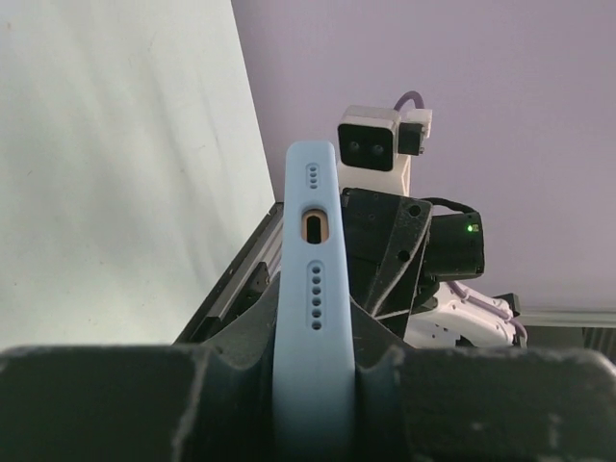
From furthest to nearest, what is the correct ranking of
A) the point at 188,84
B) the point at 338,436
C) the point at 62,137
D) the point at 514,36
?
the point at 514,36 > the point at 188,84 > the point at 62,137 > the point at 338,436

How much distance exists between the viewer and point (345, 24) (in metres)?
0.644

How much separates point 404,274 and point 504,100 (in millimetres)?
556

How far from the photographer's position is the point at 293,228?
101mm

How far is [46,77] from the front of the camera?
29.0cm

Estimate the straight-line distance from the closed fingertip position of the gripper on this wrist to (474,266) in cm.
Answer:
22.0

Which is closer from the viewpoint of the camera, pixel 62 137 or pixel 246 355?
pixel 246 355

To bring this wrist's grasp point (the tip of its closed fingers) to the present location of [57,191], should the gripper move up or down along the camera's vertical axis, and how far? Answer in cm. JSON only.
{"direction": "up", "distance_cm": 5.2}

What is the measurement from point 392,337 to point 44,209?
0.303m

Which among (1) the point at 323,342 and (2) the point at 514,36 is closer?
(1) the point at 323,342

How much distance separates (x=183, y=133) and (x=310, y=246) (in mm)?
422

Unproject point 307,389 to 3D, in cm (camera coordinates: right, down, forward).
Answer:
(-0.1, 2.9, 6.9)

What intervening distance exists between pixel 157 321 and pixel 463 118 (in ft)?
2.006

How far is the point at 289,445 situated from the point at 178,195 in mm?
422

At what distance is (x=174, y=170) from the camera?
1.459 ft

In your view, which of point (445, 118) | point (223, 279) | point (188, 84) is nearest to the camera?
point (188, 84)

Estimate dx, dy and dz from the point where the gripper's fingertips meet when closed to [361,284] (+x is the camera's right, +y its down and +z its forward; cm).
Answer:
(3.3, 1.4, 8.8)

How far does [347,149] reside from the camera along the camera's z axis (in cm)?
28.8

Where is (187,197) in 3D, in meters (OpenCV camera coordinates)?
(-0.155, -0.045, 0.470)

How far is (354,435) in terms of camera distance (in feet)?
0.224

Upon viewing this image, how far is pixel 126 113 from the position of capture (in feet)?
1.216

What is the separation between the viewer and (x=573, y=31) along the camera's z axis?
58.7cm

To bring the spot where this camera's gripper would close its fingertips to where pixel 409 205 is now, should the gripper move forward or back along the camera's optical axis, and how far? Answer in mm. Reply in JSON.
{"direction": "forward", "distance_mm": 115}

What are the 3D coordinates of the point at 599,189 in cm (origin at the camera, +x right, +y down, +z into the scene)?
(54.6, -8.5, 70.6)

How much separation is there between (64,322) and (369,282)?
245mm

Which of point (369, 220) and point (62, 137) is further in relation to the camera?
point (62, 137)

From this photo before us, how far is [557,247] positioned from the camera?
2.582ft
